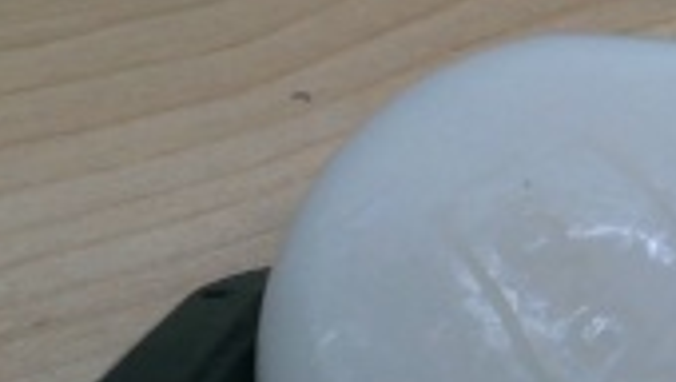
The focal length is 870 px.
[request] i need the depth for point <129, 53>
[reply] 14.2 cm.
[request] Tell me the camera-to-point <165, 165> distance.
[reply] 13.0 cm.
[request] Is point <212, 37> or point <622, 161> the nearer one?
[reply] Point <622, 161>.
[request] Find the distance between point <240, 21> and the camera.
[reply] 14.2 cm.
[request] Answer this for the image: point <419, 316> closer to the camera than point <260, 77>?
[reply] Yes.
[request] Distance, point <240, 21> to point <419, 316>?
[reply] 8.7 cm.
